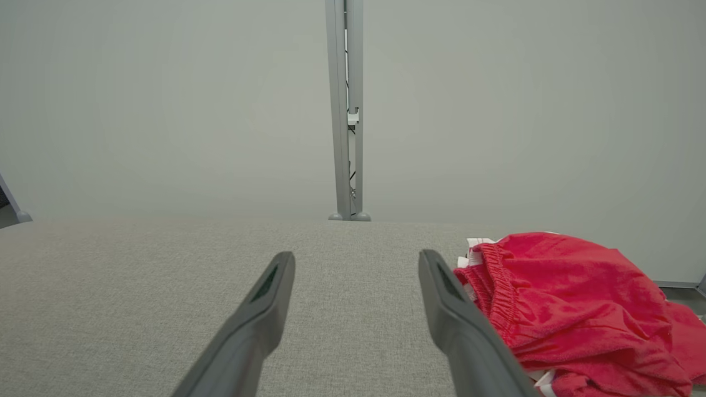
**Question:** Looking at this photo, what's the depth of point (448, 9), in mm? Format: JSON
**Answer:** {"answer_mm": 583}

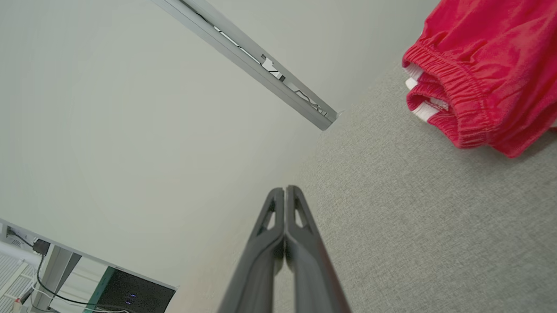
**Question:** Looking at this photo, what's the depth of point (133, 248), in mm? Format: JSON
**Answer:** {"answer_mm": 982}

